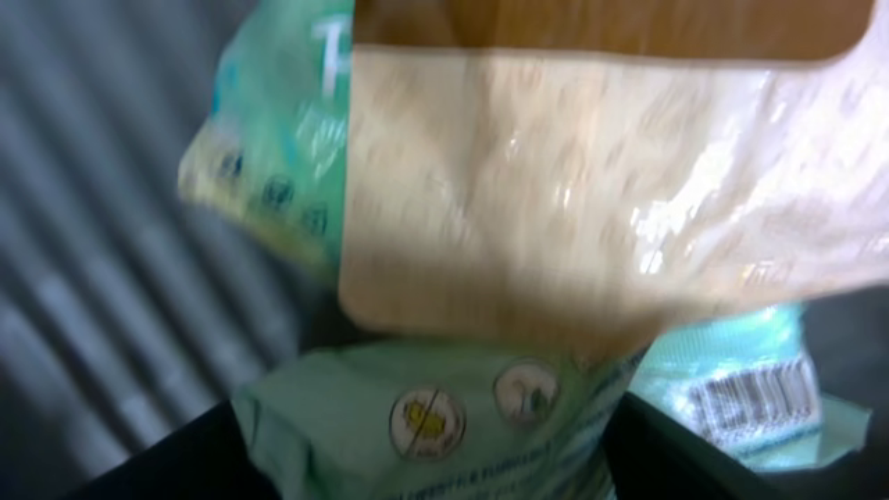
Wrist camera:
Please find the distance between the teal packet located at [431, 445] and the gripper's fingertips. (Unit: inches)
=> 0.9 inches.
